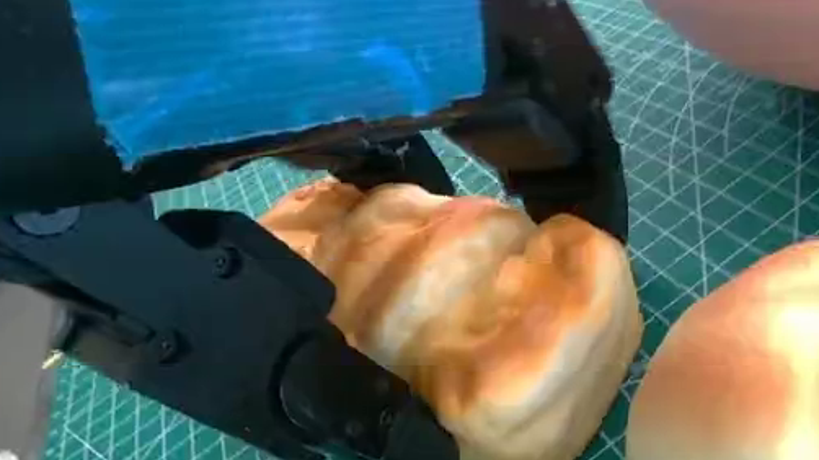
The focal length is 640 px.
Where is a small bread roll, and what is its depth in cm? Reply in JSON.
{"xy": [501, 314], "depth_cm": 12.6}
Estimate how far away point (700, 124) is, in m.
0.201
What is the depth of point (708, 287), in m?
0.154
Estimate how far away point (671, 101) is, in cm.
21.6
